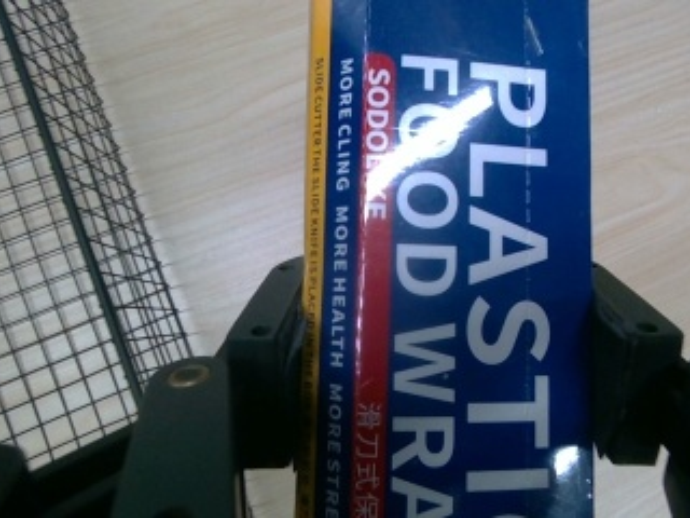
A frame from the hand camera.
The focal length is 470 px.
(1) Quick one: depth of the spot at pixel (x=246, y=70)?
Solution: ~262 mm
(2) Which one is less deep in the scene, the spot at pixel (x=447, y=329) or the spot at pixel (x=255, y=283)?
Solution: The spot at pixel (x=447, y=329)
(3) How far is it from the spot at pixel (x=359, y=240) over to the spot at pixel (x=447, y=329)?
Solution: ~20 mm
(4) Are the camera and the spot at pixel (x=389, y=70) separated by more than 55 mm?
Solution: Yes
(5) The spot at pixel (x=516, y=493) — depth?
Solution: ~73 mm
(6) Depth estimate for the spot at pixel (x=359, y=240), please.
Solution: ~76 mm
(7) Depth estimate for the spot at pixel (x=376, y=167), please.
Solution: ~77 mm
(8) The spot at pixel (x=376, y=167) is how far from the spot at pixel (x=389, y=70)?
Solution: ~17 mm
